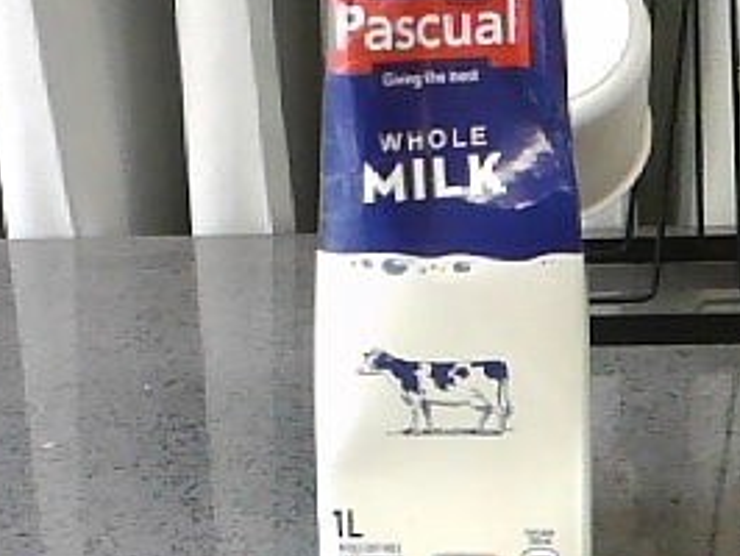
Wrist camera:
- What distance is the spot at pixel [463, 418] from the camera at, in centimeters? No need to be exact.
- around 34 centimeters
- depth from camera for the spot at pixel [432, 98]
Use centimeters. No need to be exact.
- around 33 centimeters
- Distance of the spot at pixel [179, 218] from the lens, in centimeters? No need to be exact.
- around 82 centimeters
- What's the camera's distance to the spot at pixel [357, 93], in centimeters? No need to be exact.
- around 32 centimeters
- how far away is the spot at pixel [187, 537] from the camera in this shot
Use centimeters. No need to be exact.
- around 43 centimeters
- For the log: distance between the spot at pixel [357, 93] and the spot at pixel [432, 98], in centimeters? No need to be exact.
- around 2 centimeters
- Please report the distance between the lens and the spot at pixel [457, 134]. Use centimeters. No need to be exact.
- around 33 centimeters
